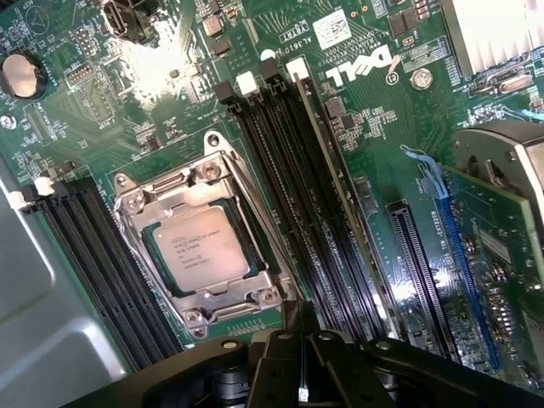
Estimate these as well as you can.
Seen from the camera, of the motherboard at pixel (356, 154) and pixel (110, 184) the further one is pixel (110, 184).
A string stretched from the cpu at pixel (202, 249) to pixel (478, 42) would measure 143 millimeters.
The camera sees the cpu at pixel (202, 249) at a depth of 167 millimeters.
